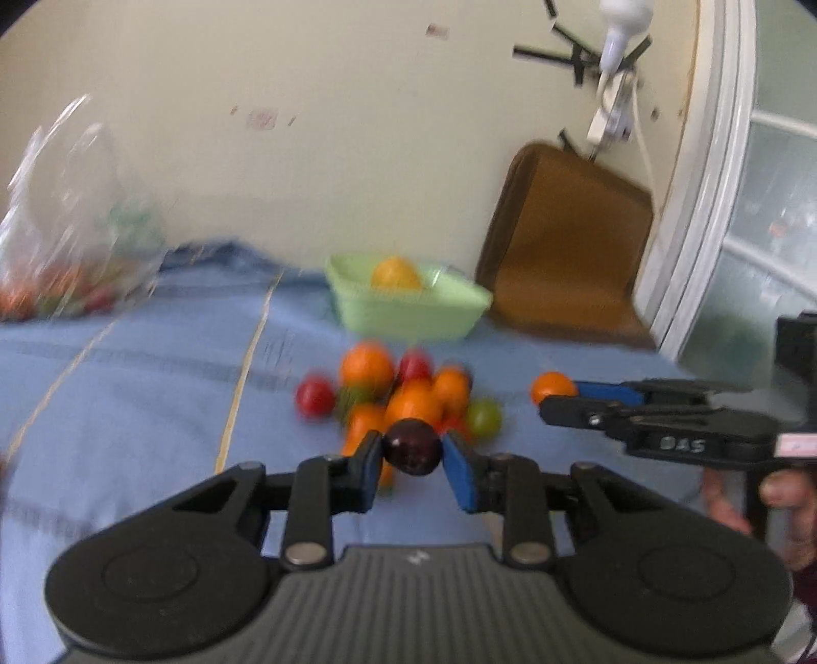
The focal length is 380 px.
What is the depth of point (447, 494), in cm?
21.8
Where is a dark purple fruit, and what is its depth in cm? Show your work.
Pixel: (412, 448)
Edges: (397, 468), (429, 425)
Span in pixels = √((429 - 397)² + (468 - 425)²) = 54 px
Physical span ≈ 2.1 cm
Depth = focal length × physical span / span in pixels = 380 × 2.1 / 54 = 14.8 cm
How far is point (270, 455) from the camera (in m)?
0.211
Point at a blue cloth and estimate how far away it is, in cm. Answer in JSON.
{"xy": [128, 432], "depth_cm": 18.5}
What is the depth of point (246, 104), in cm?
36.0
